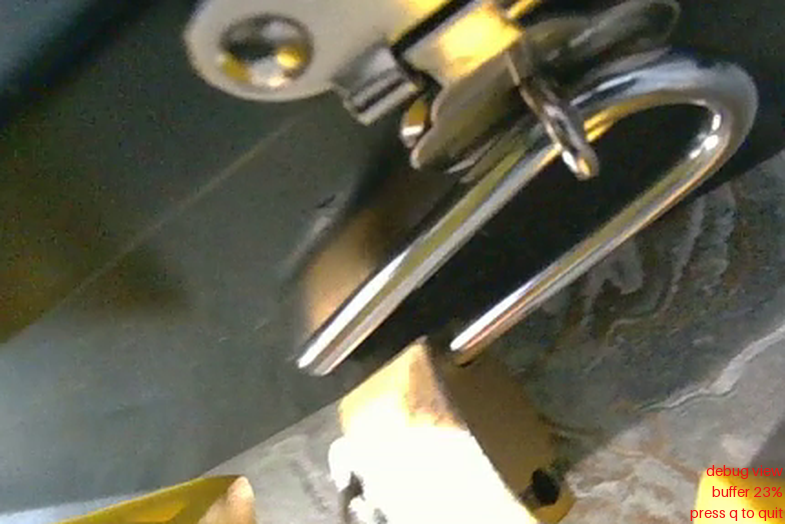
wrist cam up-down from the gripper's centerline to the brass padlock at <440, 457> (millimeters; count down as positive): -6
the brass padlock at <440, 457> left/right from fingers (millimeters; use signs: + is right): -5
